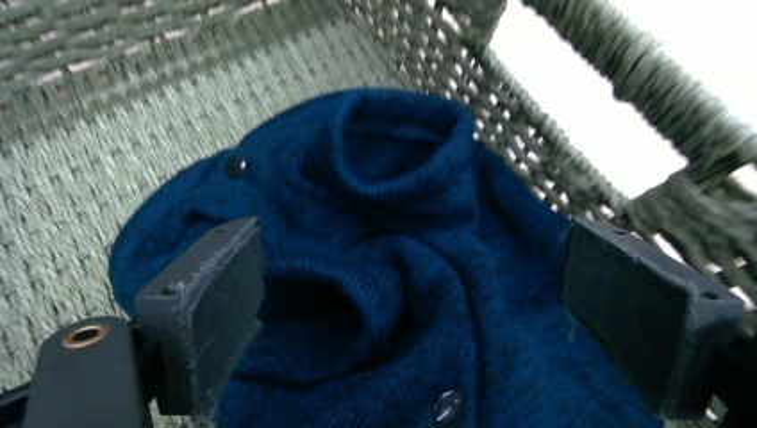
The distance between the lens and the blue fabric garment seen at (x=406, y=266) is 0.135 m.
